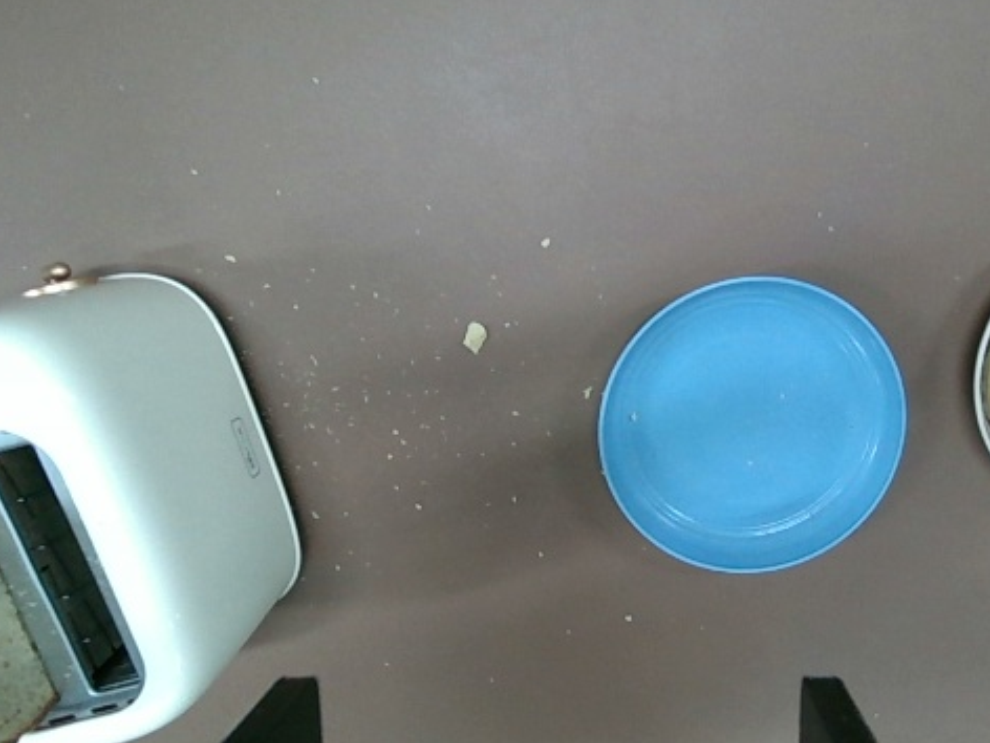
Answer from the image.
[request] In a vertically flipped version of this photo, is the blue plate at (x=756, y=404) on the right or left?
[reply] Right.
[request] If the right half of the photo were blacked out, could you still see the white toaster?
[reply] Yes.
